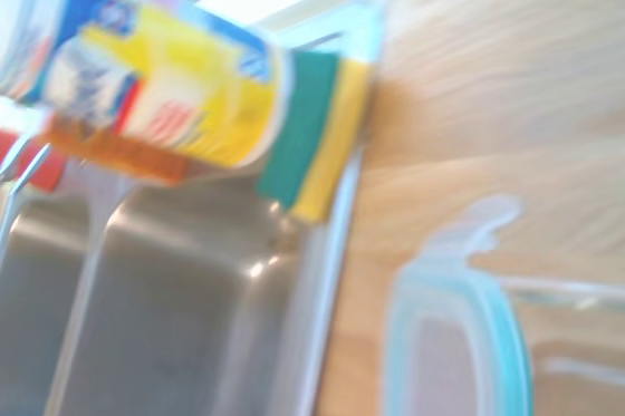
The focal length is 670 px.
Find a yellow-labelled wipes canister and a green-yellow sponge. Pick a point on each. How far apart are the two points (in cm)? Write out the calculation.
Yellow-labelled wipes canister: at (167, 76), depth ≈ 45.6 cm
Green-yellow sponge: at (318, 132), depth ≈ 42.7 cm
Offset across the image ≈ 11.2 cm
Depth offset = 45.6 - 42.7 = 2.9 cm
Straight-line distance = √(offset across the image² + depth offset²) = √(11.2² + 2.9²) = 11.6 cm
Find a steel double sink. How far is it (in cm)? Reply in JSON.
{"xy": [156, 344], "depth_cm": 74.9}
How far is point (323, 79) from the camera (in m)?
0.43
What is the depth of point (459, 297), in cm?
35.2
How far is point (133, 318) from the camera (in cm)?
73.2
